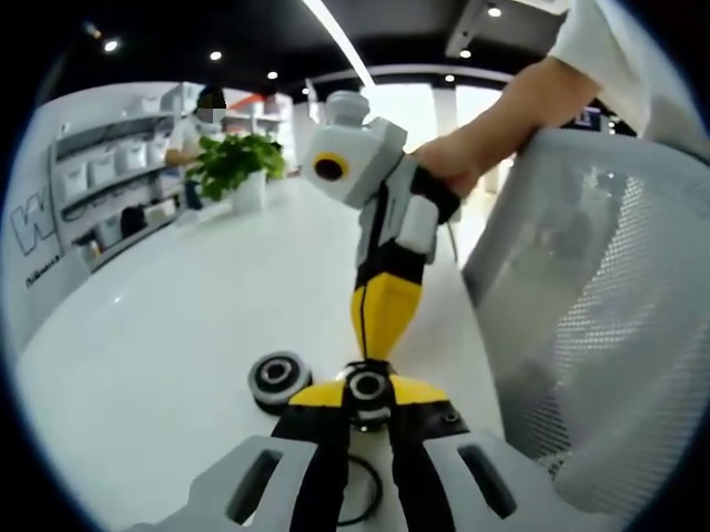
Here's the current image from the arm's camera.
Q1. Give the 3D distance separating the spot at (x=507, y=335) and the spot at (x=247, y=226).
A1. ~58 centimetres

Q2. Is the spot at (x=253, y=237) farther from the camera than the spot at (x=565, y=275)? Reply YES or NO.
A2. YES

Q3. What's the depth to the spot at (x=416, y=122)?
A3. ~419 centimetres

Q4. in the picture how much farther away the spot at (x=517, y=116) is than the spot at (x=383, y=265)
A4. ~3 centimetres

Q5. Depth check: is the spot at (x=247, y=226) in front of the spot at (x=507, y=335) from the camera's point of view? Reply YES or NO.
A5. NO

